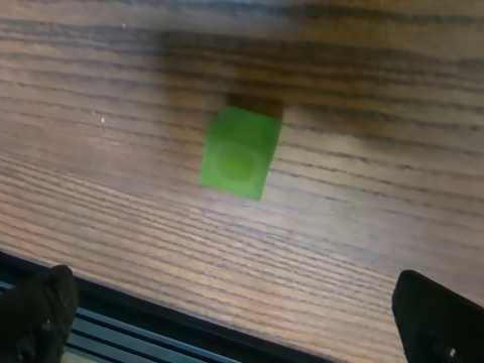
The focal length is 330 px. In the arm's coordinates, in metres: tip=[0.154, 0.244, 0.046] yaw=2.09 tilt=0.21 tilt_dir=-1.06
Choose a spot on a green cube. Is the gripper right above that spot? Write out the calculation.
Green cube: at (239, 152)
Spot straight below the gripper: (265, 185)
Gap right in the picture ≈ -0.007 m
Gap up in the picture ≈ 0.027 m
Picture right, in the arm's axes = (cos(yaw), sin(yaw)) = (cos(2.09), sin(2.09)) = (-0.496, 0.868)
Picture up, in the arm's axes = (-sin(yaw), cos(yaw)) = (-0.868, -0.496)
Move = gap right × picture right + gap up × picture up = -0.007 × (-0.496, 0.868) + 0.027 × (-0.868, -0.496) = (-0.020, -0.019) m
Goal = tip + move = (0.154, 0.244) + (-0.020, -0.019) = (0.134, 0.225) m
Length of the move = √((-0.020)² + (-0.019)²) = 0.028 m
Lined up (within 0.02 m)? 0.028 ≥ 0.02, so no
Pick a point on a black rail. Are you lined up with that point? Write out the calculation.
Black rail: at (113, 333)
Spot straight below the gripper: (265, 185)
Gap right in the picture ≈ -0.097 m
Gap up in the picture ≈ -0.127 m
Picture right, in the arm's axes = (cos(yaw), sin(yaw)) = (cos(2.09), sin(2.09)) = (-0.496, 0.868)
Picture up, in the arm's axes = (-sin(yaw), cos(yaw)) = (-0.868, -0.496)
Move = gap right × picture right + gap up × picture up = -0.097 × (-0.496, 0.868) + (-0.127) × (-0.868, -0.496) = (0.158, -0.021) m
Goal = tip + move = (0.154, 0.244) + (0.158, -0.021) = (0.312, 0.223) m
Length of the move = √(0.158² + (-0.021)²) = 0.159 m
Lined up (within 0.02 m)? 0.159 ≥ 0.02, so no
